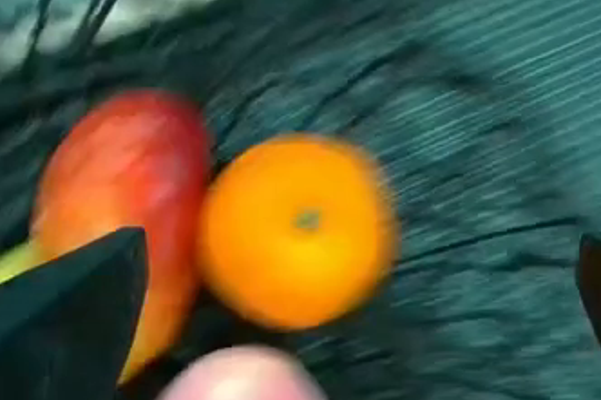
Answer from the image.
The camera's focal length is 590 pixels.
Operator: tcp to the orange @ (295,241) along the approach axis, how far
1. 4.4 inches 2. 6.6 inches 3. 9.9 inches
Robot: 1
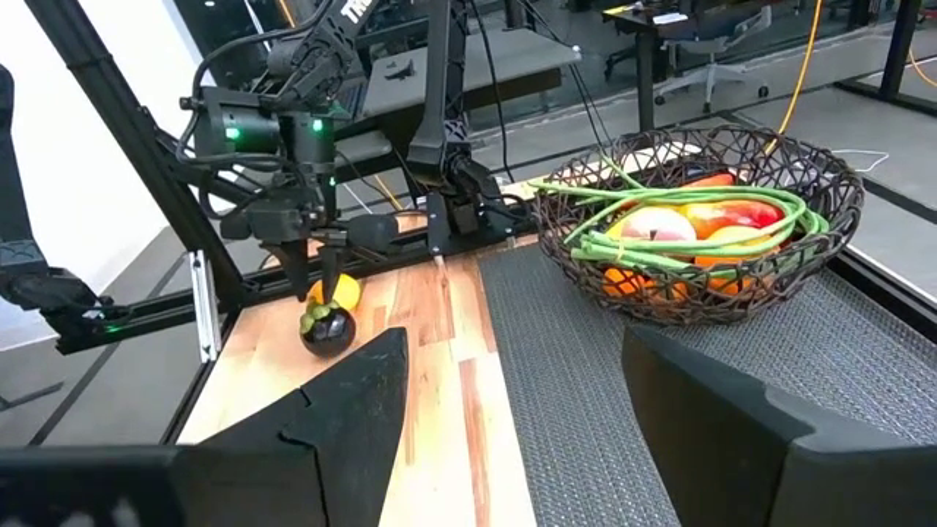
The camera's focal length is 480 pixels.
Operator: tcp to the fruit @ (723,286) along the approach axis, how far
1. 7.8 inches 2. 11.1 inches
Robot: 2
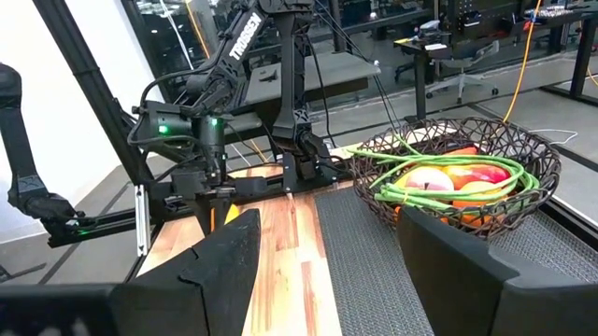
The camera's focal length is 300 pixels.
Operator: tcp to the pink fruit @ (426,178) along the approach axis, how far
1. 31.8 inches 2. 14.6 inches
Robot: 2
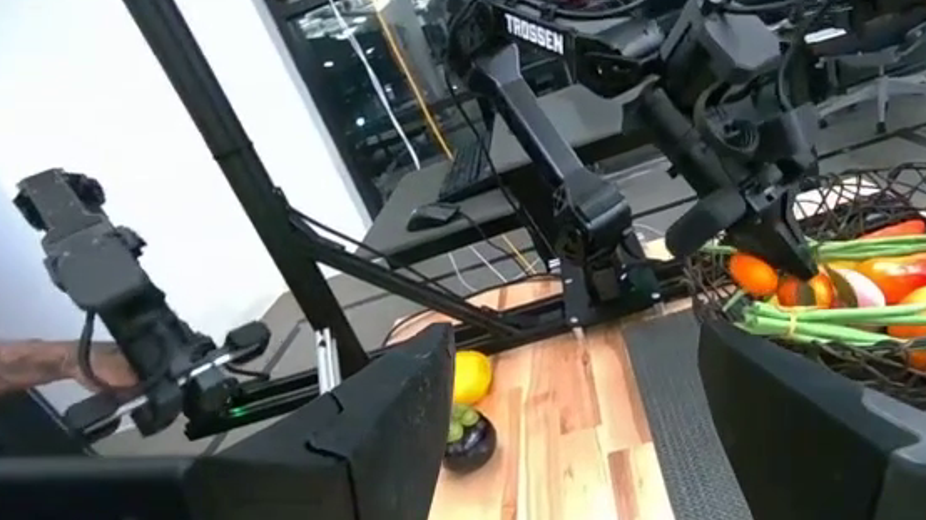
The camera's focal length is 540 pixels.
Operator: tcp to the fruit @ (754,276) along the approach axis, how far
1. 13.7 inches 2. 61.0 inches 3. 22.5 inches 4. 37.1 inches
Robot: 1
